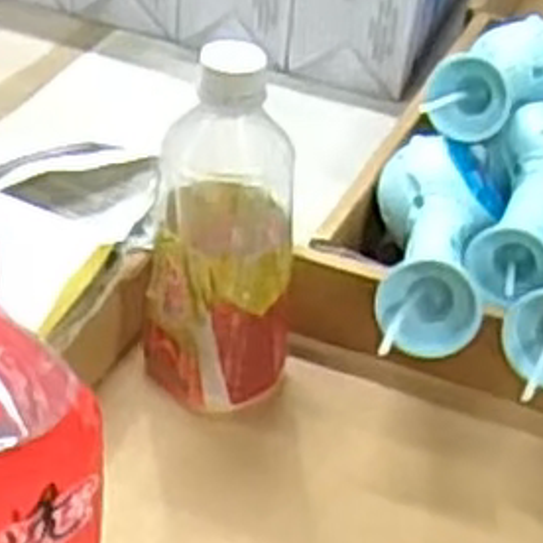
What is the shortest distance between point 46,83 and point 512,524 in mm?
494

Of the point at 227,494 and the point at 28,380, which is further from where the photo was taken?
the point at 227,494

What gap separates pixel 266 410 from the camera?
665 mm

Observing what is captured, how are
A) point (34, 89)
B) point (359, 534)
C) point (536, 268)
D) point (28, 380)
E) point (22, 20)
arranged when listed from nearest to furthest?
point (28, 380) → point (359, 534) → point (536, 268) → point (34, 89) → point (22, 20)

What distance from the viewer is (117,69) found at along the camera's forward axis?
949mm

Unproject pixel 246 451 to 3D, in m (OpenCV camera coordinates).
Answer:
(-0.013, 0.091, 0.641)

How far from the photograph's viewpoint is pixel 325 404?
67.7 cm

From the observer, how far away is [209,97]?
588mm

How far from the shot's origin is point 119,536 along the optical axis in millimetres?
584

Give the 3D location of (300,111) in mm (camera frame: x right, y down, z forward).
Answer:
(21, -116, 950)

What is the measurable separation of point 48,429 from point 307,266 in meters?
0.314

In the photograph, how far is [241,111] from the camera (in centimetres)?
58.9

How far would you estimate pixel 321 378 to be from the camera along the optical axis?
692mm

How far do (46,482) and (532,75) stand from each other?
540 mm

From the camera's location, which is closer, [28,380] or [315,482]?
[28,380]

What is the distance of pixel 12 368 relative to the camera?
16.03 inches

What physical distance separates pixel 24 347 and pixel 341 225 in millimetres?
338

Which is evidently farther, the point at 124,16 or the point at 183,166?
the point at 124,16

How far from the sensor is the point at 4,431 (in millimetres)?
395

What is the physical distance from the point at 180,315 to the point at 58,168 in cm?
13.4

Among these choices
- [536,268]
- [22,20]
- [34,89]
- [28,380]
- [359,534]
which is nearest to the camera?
[28,380]

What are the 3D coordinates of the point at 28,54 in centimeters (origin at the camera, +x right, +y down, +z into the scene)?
(-18.4, -16.4, 99.8)

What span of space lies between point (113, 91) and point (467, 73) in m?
0.283
